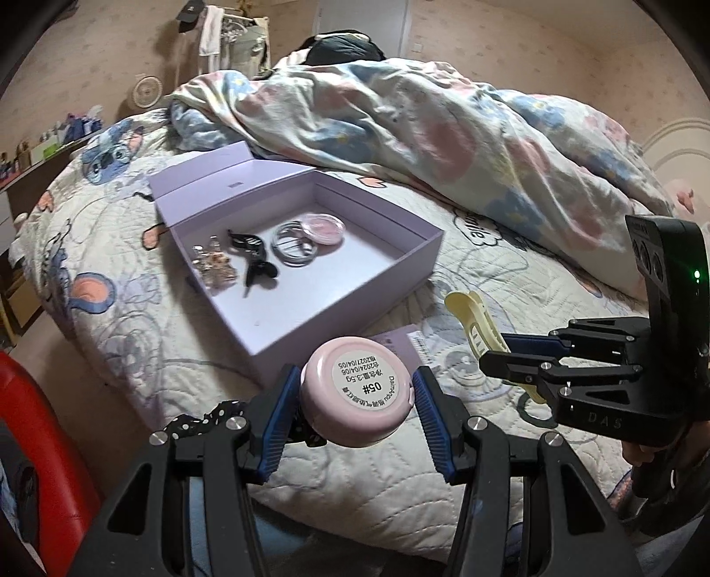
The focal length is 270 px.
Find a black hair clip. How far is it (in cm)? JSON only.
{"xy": [253, 258], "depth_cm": 27.5}
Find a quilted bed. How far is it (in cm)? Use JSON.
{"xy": [377, 466], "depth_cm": 16.4}
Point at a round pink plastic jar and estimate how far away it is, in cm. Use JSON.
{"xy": [355, 395], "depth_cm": 10.2}
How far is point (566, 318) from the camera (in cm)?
30.0
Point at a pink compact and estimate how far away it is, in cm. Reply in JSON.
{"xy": [322, 227], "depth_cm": 32.3}
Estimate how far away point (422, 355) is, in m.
0.23
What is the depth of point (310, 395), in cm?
10.0
